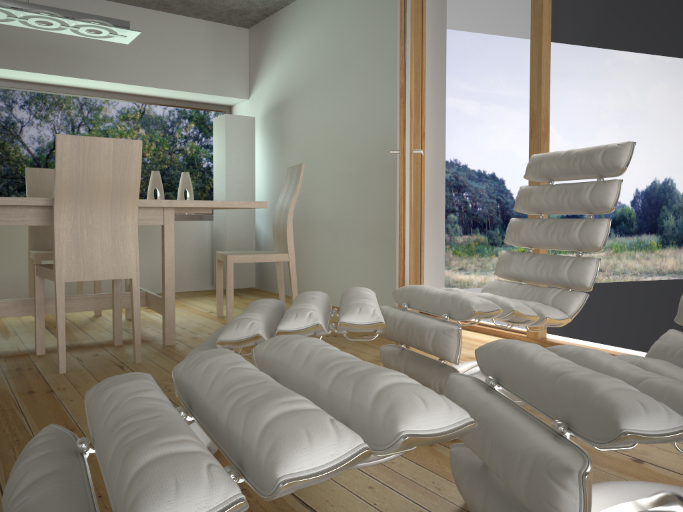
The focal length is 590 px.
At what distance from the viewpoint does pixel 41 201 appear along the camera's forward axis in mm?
2649

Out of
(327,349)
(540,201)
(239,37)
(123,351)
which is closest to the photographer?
(327,349)

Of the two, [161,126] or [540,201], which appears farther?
[161,126]

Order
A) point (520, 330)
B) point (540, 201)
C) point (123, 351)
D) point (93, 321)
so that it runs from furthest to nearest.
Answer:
1. point (93, 321)
2. point (520, 330)
3. point (123, 351)
4. point (540, 201)

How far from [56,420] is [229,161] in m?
3.36

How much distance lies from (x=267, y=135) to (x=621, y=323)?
348 centimetres

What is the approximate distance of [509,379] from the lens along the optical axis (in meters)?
1.23

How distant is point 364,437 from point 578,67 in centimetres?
263

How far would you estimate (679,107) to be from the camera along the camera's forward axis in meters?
2.52

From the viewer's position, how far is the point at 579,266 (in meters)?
2.26

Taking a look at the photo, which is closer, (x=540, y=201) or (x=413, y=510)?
(x=413, y=510)

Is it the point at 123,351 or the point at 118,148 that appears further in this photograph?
the point at 123,351

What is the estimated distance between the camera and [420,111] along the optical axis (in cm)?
380

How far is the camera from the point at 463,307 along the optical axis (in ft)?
6.74

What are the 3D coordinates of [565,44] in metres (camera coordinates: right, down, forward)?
(1.12, -0.97, 2.97)

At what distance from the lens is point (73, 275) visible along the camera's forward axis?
2.57m

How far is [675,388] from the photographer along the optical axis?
1.04 m

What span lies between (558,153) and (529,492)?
193 centimetres

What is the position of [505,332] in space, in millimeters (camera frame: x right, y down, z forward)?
(915, 524, 3290)

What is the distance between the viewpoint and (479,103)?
60.8ft

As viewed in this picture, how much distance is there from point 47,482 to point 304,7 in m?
4.49

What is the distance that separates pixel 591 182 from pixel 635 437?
1.67m

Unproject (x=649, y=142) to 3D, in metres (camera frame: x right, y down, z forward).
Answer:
(1.37, -0.43, 2.63)
